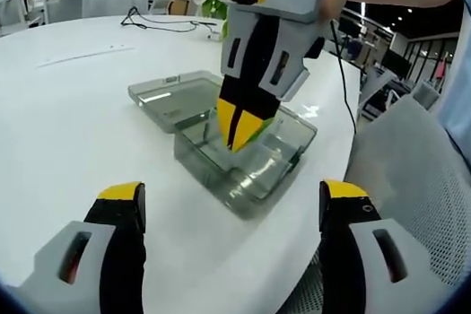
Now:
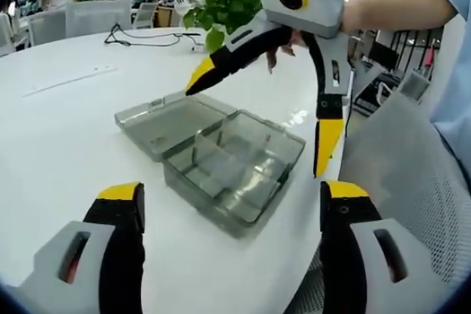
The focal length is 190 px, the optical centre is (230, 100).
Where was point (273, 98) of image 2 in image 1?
hidden
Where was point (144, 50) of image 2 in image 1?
[161, 34]
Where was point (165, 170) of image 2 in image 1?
[177, 142]
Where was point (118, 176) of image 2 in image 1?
[127, 146]
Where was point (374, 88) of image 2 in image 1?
[384, 95]
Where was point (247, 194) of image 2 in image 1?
[256, 175]
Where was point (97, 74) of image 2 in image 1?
[112, 52]
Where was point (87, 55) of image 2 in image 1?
[103, 34]
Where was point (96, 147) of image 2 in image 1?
[106, 117]
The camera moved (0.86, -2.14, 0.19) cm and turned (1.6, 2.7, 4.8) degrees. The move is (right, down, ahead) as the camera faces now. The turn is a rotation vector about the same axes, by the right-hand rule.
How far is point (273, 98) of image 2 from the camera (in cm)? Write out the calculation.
In image 1: hidden, so can't triangulate
Depth ≈ 48.3 cm
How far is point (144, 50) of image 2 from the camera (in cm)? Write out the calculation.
In image 1: (161, 34)
Lens distortion: too large to triangulate
Depth ≈ 64.3 cm
